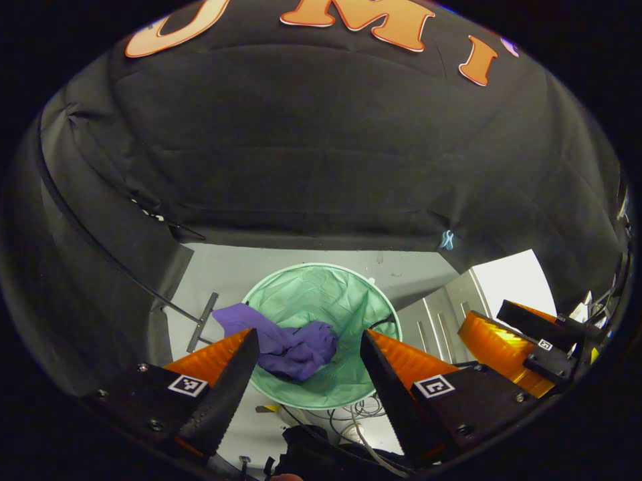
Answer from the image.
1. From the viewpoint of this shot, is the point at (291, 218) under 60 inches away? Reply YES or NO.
YES.
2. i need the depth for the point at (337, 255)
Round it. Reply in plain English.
The image puts the point at (337, 255) at a depth of 42 inches.
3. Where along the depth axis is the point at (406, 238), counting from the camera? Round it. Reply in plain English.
The range from the camera to the point at (406, 238) is 42 inches.
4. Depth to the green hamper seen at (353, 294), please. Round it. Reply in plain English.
From the viewpoint of this photo, the green hamper seen at (353, 294) is 21 inches away.
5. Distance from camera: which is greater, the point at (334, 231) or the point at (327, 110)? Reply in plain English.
As for the point at (334, 231) and the point at (327, 110), the farther away is the point at (334, 231).
